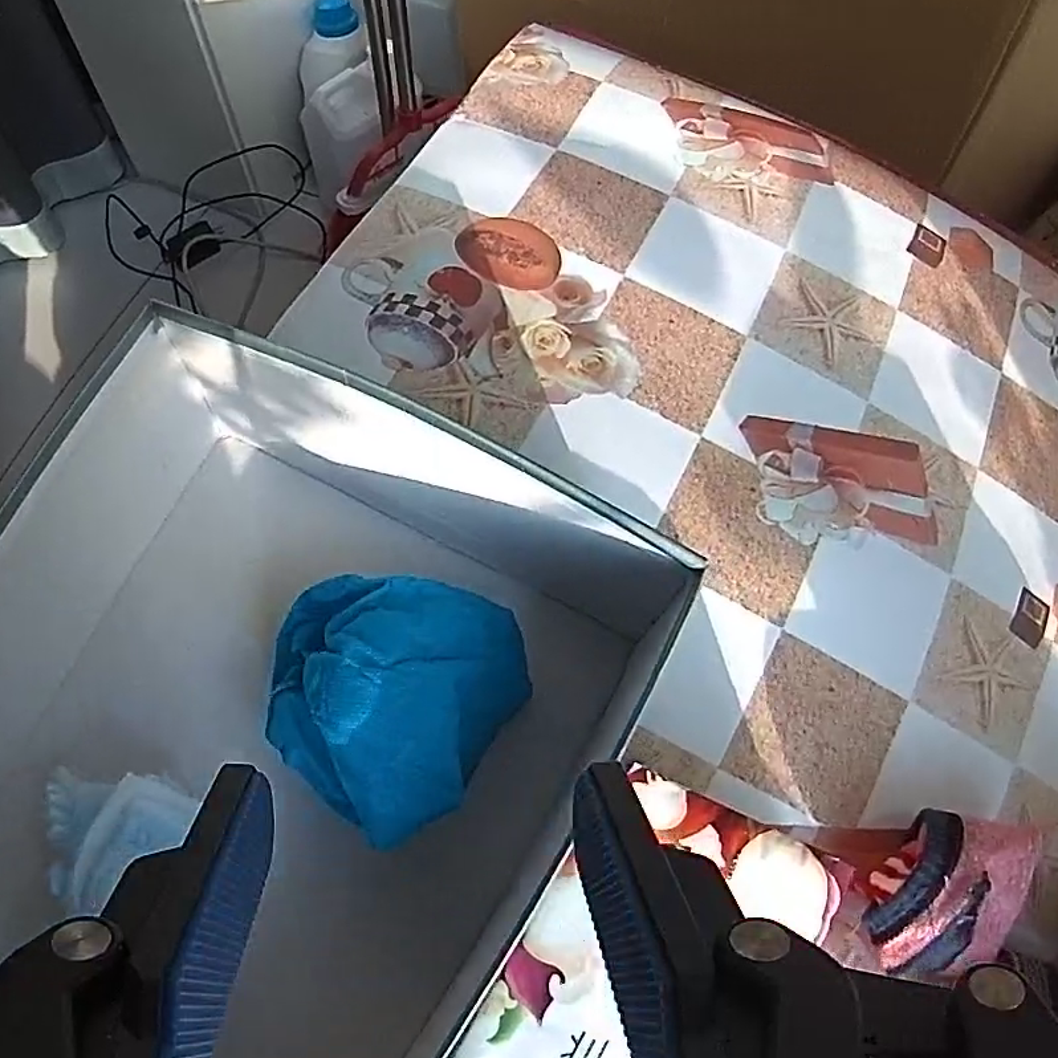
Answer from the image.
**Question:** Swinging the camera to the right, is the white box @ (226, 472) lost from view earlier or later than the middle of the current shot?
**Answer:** earlier

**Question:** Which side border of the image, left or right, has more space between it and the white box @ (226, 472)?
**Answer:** right

